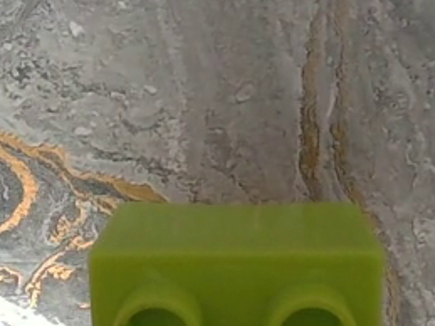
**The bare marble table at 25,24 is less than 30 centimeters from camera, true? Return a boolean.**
true

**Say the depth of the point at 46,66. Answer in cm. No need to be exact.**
12 centimeters.

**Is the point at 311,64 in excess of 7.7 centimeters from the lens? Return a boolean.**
true

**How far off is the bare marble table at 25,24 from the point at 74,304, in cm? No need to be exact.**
About 6 centimeters, straight-line.

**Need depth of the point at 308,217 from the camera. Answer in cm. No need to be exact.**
Estimated at 9 centimeters.

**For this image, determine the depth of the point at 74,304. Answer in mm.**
I'd estimate 134 millimeters.

